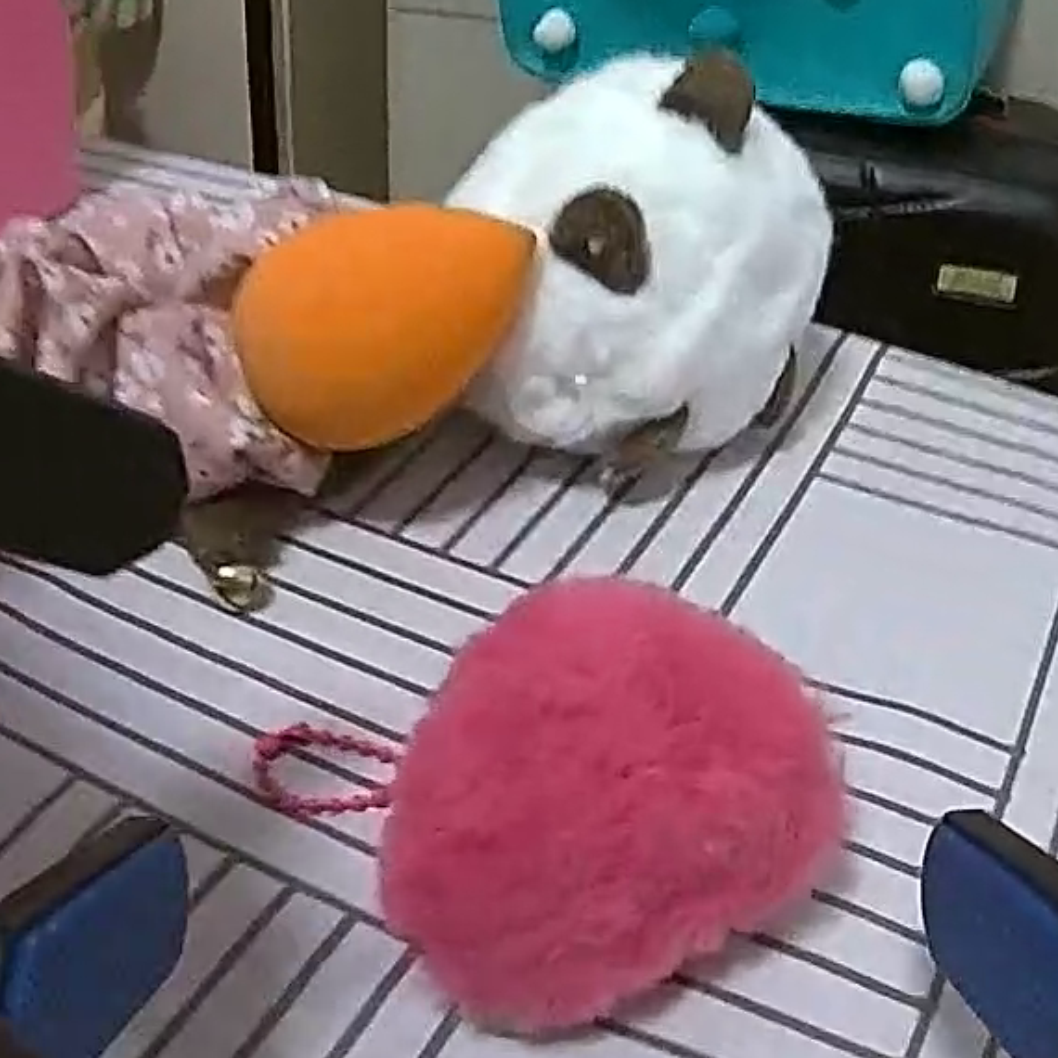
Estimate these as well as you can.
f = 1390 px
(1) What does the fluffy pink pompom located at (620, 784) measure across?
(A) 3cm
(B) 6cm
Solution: (B)
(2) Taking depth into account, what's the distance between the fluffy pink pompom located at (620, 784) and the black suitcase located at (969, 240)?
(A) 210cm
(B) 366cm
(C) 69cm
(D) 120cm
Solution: (C)
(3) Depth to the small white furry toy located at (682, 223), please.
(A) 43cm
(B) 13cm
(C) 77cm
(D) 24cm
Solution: (D)
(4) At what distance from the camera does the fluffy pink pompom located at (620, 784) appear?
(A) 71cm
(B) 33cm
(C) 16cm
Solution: (C)
